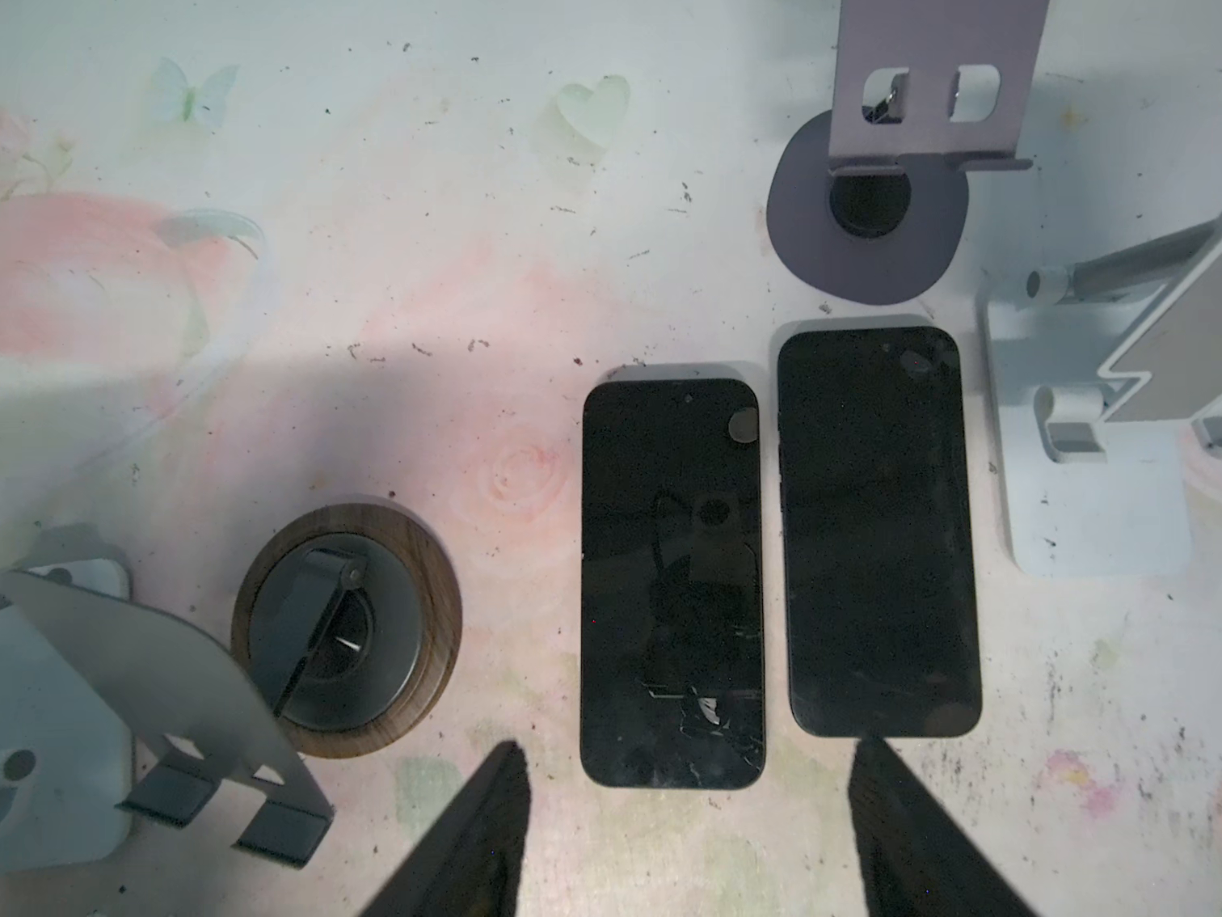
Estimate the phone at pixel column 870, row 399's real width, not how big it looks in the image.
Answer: 72 millimetres wide.
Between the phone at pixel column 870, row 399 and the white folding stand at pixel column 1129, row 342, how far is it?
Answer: Around 86 millimetres.
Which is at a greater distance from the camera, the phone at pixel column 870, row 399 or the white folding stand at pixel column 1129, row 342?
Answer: That would be the phone.
